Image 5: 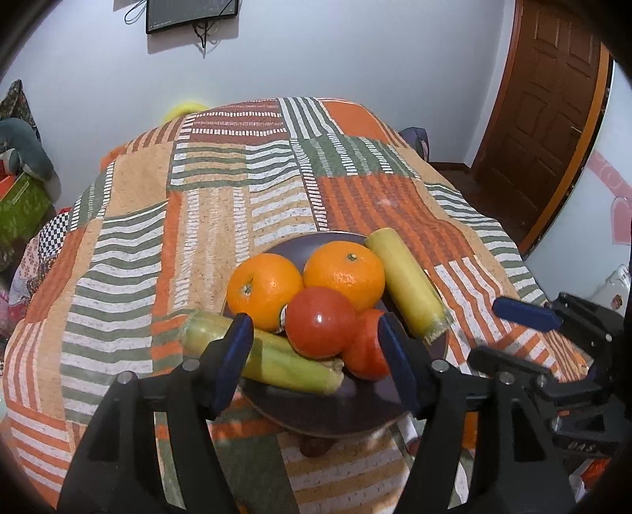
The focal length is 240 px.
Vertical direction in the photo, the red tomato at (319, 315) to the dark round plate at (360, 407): down.
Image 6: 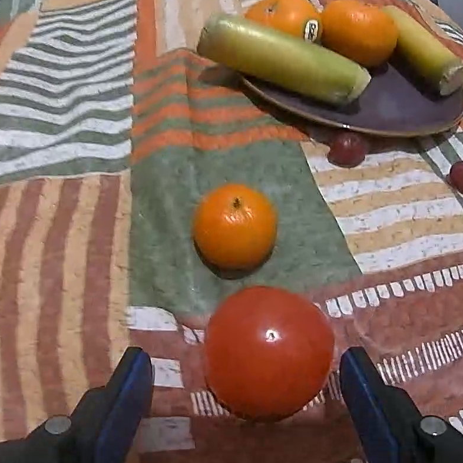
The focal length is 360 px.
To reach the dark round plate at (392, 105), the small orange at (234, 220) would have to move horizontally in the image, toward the right.
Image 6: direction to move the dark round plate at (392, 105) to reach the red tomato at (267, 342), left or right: left
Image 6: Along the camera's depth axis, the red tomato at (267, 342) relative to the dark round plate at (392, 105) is closer.
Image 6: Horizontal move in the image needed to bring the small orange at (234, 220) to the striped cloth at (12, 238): left.
